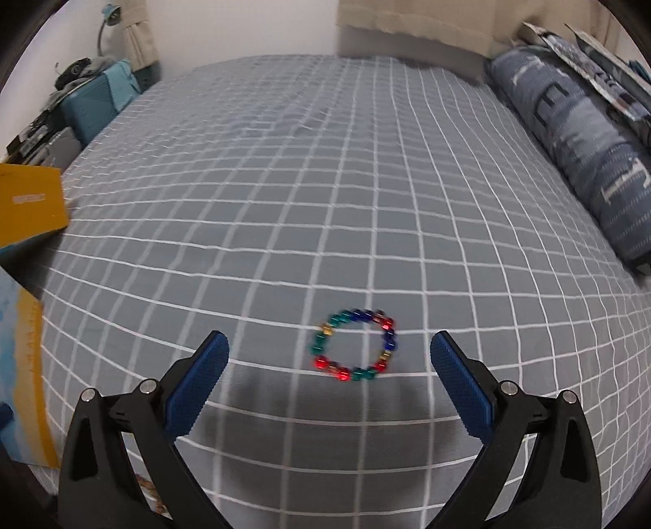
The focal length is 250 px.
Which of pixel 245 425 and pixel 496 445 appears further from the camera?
pixel 245 425

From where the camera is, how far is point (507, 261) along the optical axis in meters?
0.24

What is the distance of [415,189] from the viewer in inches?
12.42

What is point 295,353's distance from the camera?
0.583 ft

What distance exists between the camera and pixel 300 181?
1.024 feet

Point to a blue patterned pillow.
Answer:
(578,143)

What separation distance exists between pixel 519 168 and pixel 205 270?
0.59m

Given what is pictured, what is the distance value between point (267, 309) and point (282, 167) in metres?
0.22

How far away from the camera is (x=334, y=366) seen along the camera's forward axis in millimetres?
172

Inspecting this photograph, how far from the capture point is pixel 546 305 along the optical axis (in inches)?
7.93

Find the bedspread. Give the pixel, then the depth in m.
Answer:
(325, 183), 0.311 m

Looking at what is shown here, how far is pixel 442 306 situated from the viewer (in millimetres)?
205

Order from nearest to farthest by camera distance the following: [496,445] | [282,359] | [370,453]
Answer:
1. [496,445]
2. [370,453]
3. [282,359]

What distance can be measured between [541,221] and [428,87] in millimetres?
555

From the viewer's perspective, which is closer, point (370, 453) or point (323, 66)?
point (370, 453)

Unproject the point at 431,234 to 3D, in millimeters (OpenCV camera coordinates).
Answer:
(108, -33, 260)

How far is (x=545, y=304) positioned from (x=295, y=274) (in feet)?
0.90

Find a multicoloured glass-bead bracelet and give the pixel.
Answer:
(353, 346)

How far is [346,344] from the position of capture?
186mm

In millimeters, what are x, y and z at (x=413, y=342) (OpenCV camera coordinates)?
(64, 62, 185)
